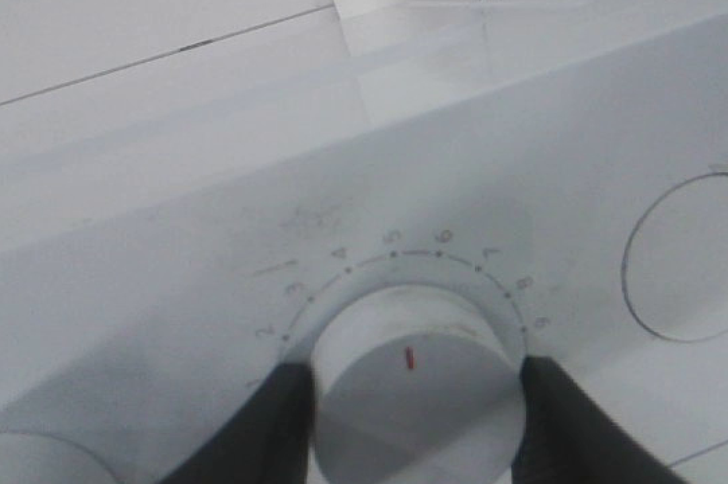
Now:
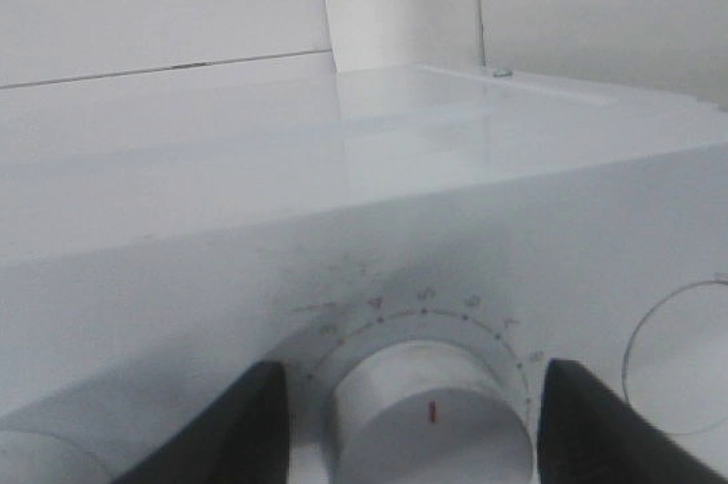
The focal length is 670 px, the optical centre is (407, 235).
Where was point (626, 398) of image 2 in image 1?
[631, 313]
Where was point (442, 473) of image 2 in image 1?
[431, 418]
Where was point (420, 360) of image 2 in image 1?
[394, 306]
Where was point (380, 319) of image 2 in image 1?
[347, 269]
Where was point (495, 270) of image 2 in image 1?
[463, 200]
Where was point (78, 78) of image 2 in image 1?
[91, 77]
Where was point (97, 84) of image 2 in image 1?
[110, 79]
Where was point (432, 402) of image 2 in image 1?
[408, 348]
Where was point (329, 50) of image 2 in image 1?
[331, 5]
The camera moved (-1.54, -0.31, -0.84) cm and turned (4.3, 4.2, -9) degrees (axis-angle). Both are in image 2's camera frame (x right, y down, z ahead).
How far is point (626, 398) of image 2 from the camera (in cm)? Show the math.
Same point in image 1: (631, 313)
Lens distortion: small
Without the rotation = (631, 313) rotated by (-4.3, -4.2, 9) degrees = (562, 392)
Shift in x = 562 - 626 = -64 px
Pixels from centre = 562 - 407 = 155 px
Depth = (focal length * move right - pixels from centre * move ahead) / shift = (670 * (-1.54) - 155 * (-0.84)) / (-64) = (-1031.8 - (-130.2)) / (-64) = -901.6 / (-64) = 14.1 cm
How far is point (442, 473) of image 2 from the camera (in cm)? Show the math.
Same point in image 1: (431, 418)
Lens distortion: small
Without the rotation = (431, 418) rotated by (-4.3, -4.2, 9) degrees = (348, 471)
Shift in x = 348 - 442 = -94 px
Pixels from centre = 348 - 407 = -59 px
Depth = (focal length * move right - pixels from centre * move ahead) / shift = (670 * (-1.54) - (-59) * (-0.84)) / (-94) = (-1031.8 - 49.56) / (-94) = -1081.36 / (-94) = 11.5 cm
